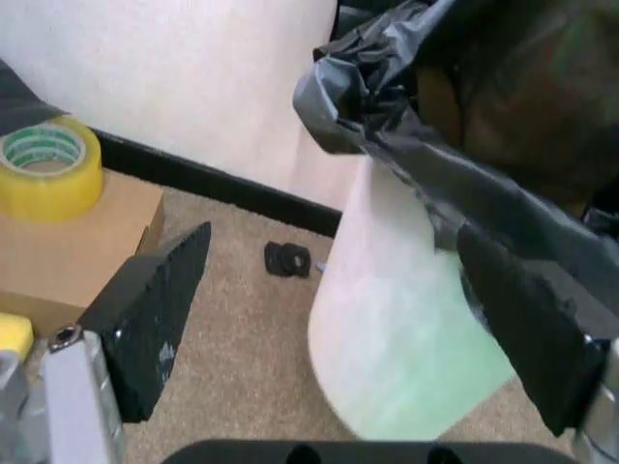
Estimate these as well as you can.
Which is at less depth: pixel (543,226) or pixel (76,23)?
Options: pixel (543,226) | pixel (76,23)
pixel (543,226)
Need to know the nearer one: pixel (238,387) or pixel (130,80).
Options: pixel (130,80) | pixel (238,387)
pixel (238,387)
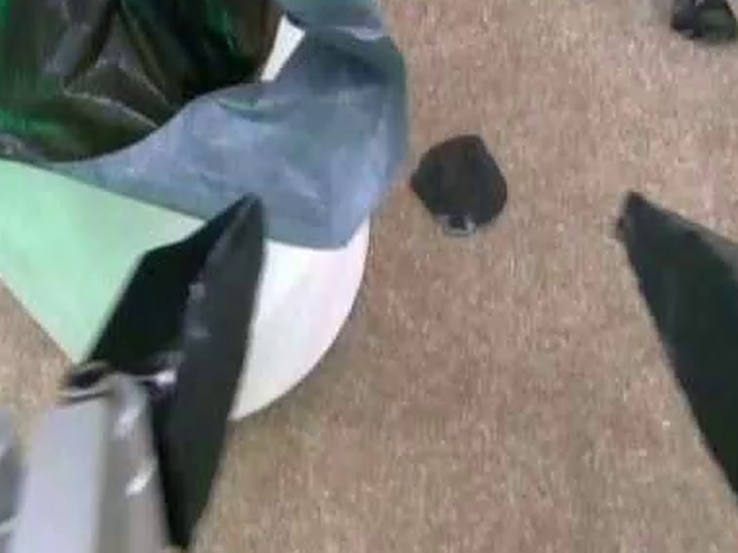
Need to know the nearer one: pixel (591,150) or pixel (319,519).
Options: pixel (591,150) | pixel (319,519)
pixel (319,519)
